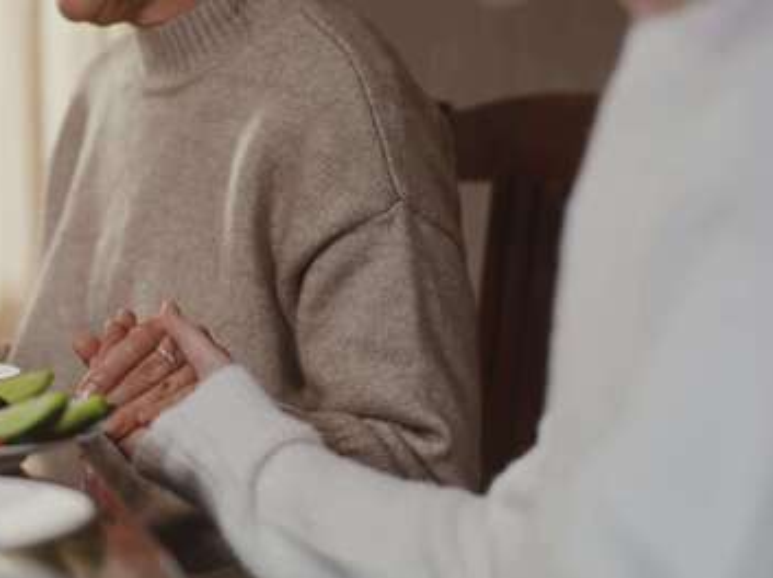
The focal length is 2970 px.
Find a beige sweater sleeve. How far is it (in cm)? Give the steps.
Position in the image: (390, 349)
Endpoints: (371, 220), (412, 476)
Size in the image = sqrt((412 - 371)^2 + (476 - 220)^2) = 259 px
Physical size ≈ 21.7 cm
Depth = focal length * physical size / size in the image = 2970 * 21.7 / 259 = 248.8 cm
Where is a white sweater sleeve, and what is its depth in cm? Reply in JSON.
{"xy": [331, 517], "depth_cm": 175.6}
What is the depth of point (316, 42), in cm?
265.7
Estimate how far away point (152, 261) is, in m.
2.798
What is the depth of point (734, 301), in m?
1.448
